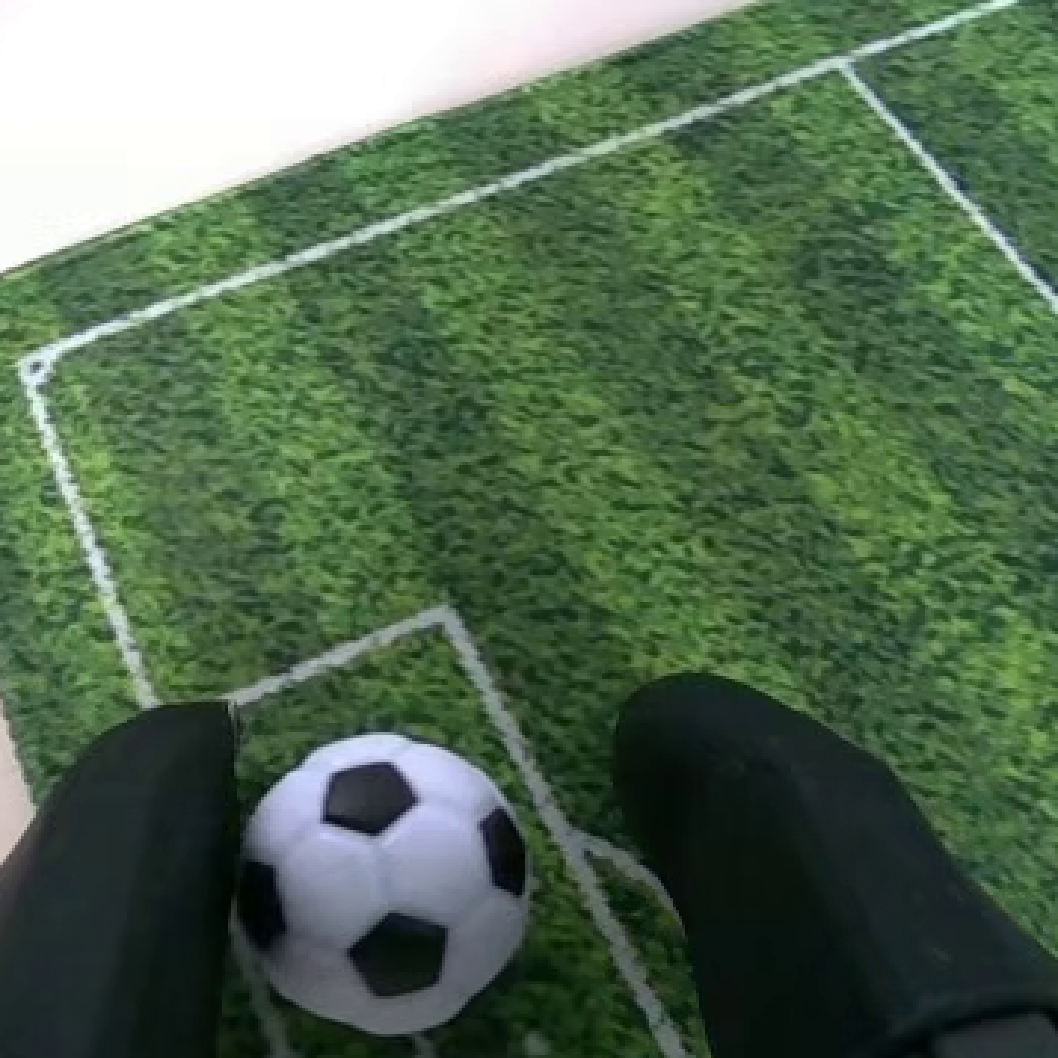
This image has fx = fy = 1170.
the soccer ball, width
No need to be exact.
I'd say 22 mm.
